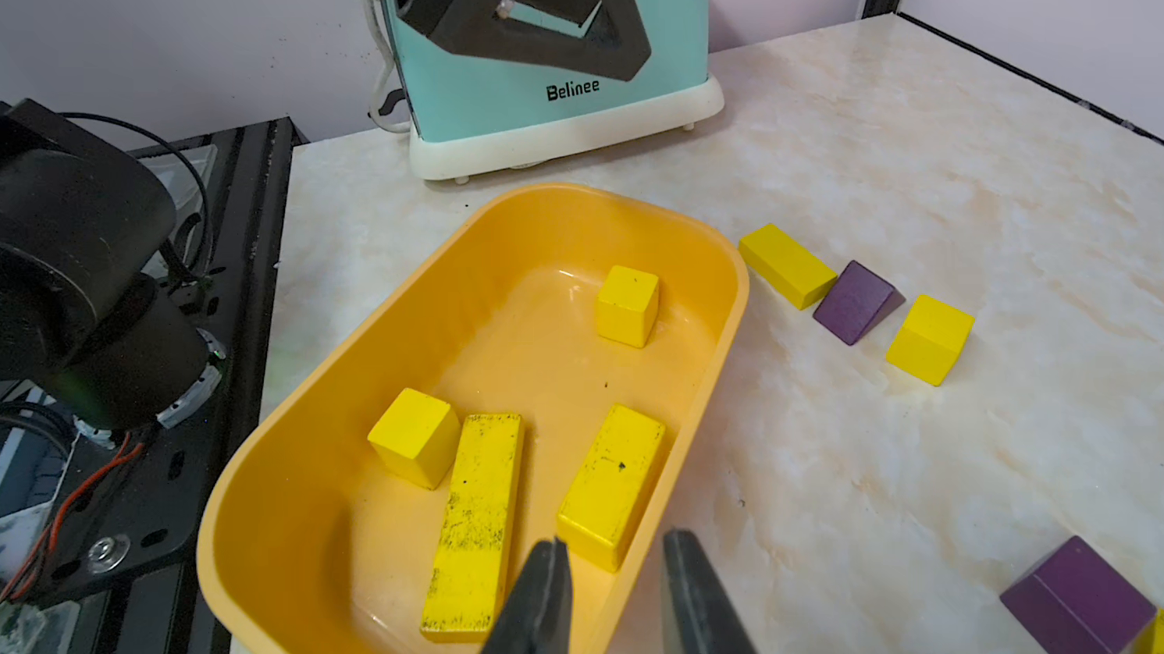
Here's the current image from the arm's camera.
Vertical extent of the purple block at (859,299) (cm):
3
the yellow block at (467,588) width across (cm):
3
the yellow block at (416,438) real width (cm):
4
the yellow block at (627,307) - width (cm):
3
